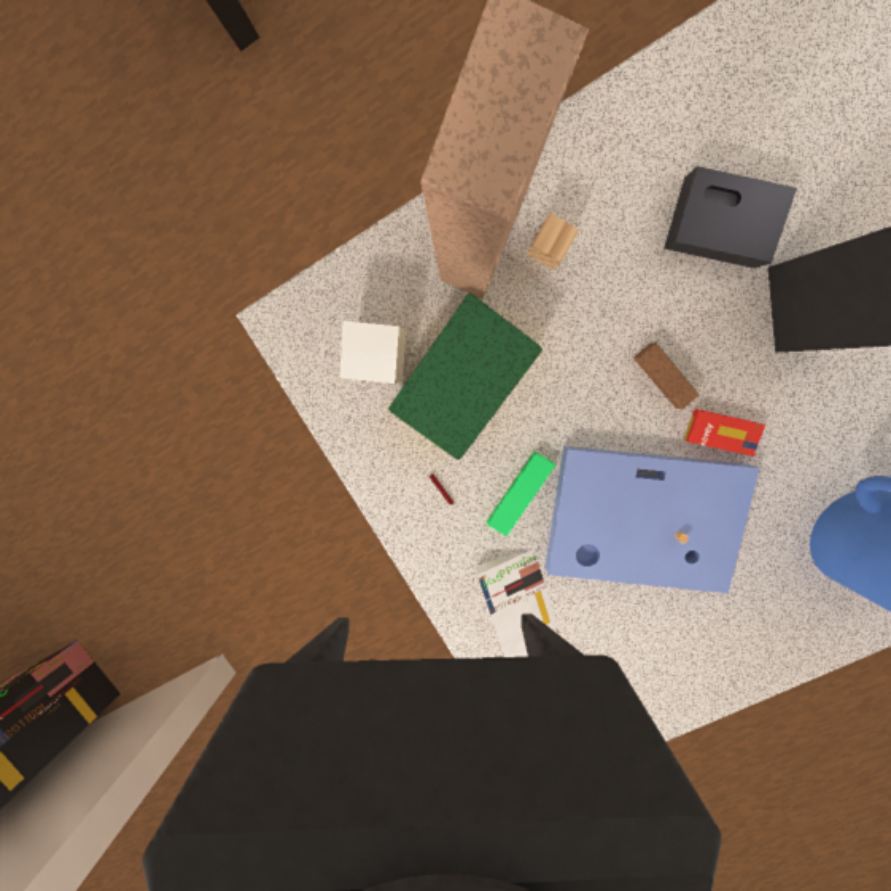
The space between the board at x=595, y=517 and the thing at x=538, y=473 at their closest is 5 millimeters.
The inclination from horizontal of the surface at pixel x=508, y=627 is 18°.
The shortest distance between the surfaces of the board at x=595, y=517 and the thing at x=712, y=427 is 7 millimeters.
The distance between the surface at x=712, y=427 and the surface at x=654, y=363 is 68 millimeters.
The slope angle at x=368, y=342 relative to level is 0°.
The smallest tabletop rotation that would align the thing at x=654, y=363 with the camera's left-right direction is 47°.
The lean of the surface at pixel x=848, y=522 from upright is 0°.
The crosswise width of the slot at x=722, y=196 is 10 millimeters.
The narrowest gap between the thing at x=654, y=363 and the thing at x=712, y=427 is 10 millimeters.
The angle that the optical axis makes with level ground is 79°.
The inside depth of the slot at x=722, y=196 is 4 millimeters.
